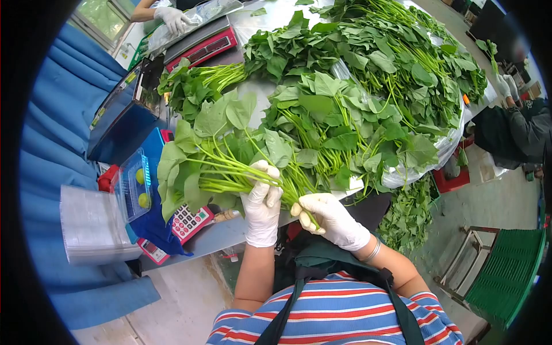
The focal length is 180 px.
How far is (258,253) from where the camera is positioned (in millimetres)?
288

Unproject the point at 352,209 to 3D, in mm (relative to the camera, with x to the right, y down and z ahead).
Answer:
(161, 85, 419)

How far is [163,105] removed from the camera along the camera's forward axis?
0.536 m

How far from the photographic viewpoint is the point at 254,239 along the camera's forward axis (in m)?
0.282

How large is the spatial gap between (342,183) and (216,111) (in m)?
0.299

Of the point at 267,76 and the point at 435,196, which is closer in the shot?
the point at 267,76

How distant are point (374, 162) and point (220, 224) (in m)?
0.410

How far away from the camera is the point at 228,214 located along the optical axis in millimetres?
403

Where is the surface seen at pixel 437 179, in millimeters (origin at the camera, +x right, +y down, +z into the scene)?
(1013, 25, 882)

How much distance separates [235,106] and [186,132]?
77 mm

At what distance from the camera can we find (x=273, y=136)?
33.0 cm

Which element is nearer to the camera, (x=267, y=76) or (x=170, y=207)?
(x=170, y=207)

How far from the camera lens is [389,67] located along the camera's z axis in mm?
350

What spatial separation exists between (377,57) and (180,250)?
2.454 feet

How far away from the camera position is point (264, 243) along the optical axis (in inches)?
11.30

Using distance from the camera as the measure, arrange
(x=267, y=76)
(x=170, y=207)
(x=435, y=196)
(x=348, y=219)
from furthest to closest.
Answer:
(x=435, y=196)
(x=267, y=76)
(x=348, y=219)
(x=170, y=207)

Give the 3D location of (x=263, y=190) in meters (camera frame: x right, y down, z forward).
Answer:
(-0.033, 0.019, 0.225)

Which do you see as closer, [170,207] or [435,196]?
[170,207]

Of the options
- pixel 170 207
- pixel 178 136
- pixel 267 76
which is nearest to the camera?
pixel 178 136

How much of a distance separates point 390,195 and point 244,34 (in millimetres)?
806

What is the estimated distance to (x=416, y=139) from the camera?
1.114ft

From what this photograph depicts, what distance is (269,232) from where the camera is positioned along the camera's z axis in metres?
0.288

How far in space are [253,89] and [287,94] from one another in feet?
0.570
